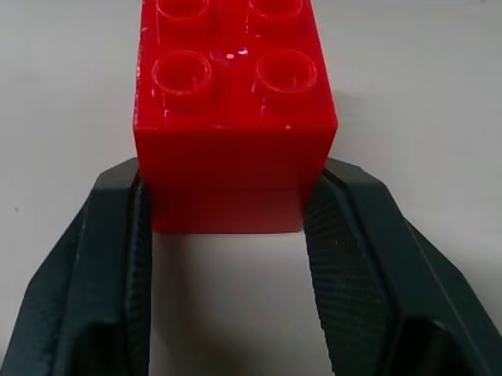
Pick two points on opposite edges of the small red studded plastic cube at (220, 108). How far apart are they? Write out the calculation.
True span ≈ 2.9 cm
Edges: (135, 108), (334, 108)
Span in the image = 334 - 135 = 199 px
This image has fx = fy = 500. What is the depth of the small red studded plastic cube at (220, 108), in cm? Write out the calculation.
Depth = focal length * true span / span in the image = 500 * 2.9 / 199 = 7.3 cm
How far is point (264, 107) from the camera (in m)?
0.074
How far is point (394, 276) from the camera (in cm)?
6.2
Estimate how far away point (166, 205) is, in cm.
8.7
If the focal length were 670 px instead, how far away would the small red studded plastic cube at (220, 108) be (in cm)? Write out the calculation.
Depth = focal length * true span / span in the image = 670 * 2.9 / 199 = 9.8 cm
